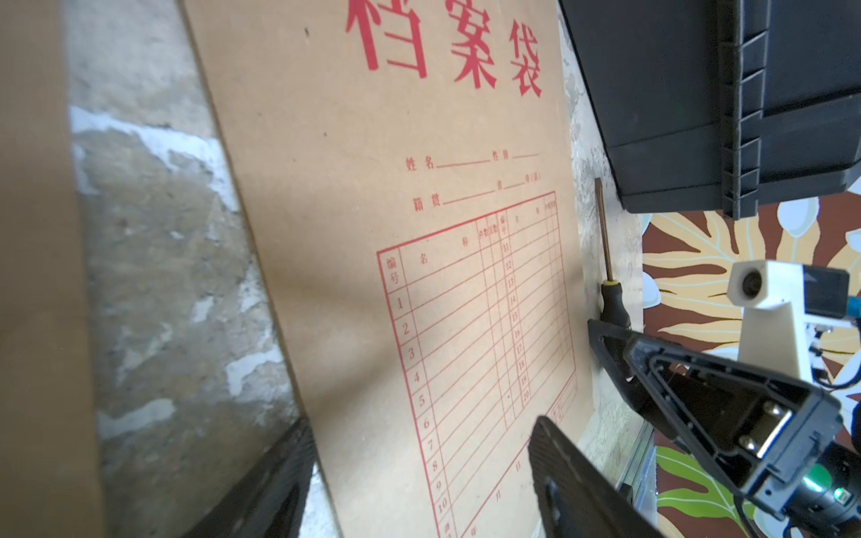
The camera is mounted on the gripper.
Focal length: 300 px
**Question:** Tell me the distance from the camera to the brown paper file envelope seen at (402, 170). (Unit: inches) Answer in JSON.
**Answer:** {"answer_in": 4.9}

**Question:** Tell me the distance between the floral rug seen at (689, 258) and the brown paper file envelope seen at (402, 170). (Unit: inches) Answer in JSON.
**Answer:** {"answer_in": 22.3}

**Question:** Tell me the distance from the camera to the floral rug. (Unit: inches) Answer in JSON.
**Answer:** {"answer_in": 19.2}

